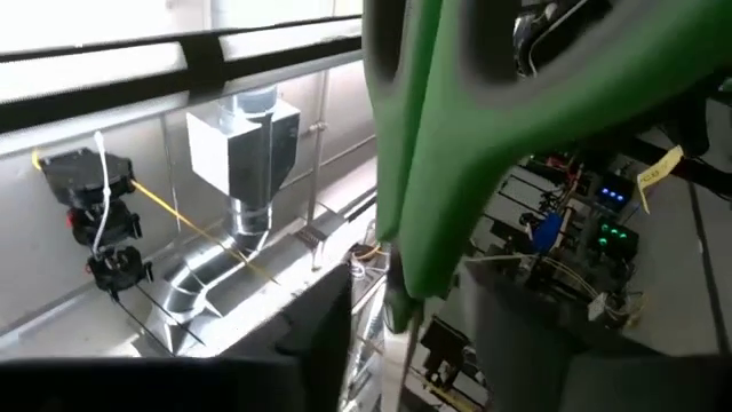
Input: Aligning with the scissors at pixel [458, 137]. Lateral correction? Vertical correction? Spell it out.
Output: right by one centimetre, up by five centimetres
